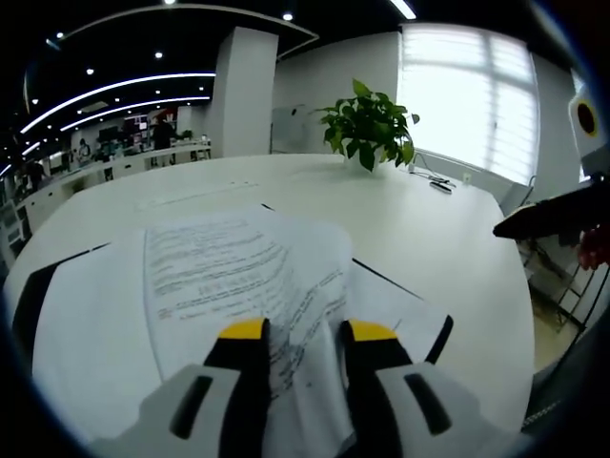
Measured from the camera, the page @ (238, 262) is 173 millimeters away.
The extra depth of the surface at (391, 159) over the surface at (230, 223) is 479 millimeters.
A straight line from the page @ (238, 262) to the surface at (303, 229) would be 95 millimeters long.
